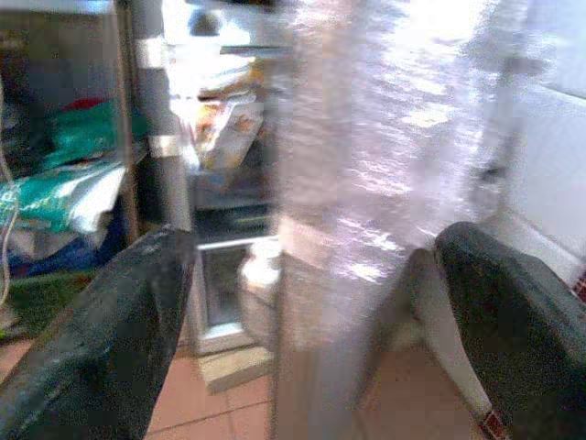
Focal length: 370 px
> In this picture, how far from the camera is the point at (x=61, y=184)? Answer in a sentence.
The depth is 0.705 m.
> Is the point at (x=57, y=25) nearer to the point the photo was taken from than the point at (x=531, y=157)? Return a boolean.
False
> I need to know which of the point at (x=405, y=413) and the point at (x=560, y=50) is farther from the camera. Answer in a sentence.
The point at (x=405, y=413) lies farther out.
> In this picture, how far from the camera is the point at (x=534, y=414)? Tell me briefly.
Maybe 0.066 m.
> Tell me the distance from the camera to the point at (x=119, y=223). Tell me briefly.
Maybe 0.825 m.
